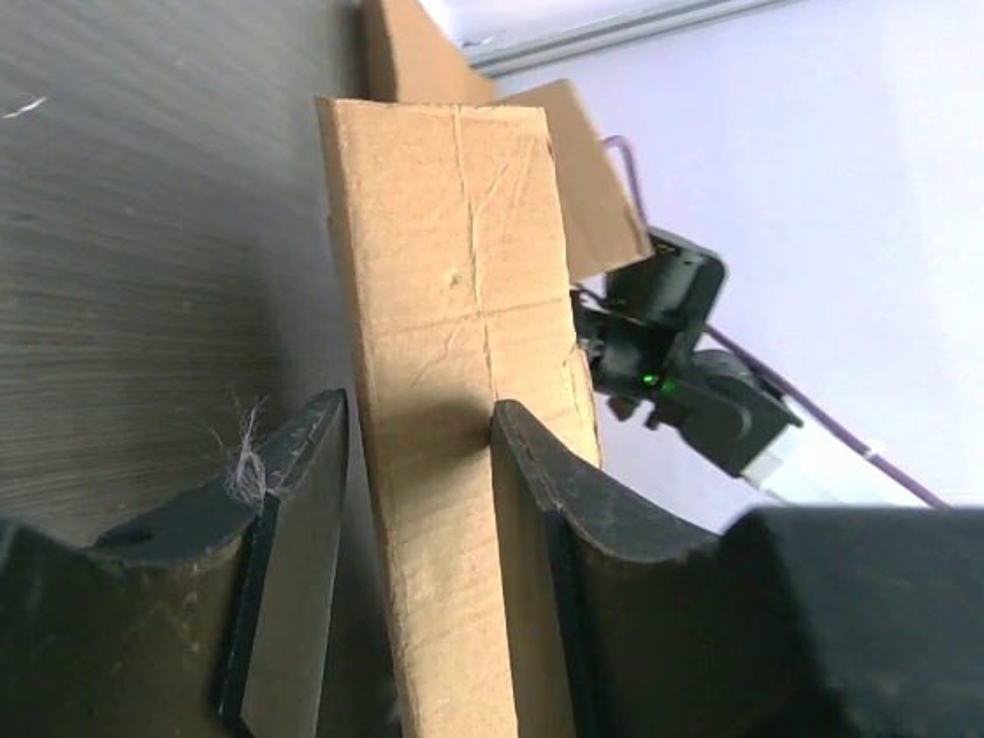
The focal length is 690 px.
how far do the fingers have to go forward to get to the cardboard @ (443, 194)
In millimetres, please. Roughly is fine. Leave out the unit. 36
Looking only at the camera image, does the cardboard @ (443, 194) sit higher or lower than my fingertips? higher
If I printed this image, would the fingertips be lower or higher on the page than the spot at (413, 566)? higher
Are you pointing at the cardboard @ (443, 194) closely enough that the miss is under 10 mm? no
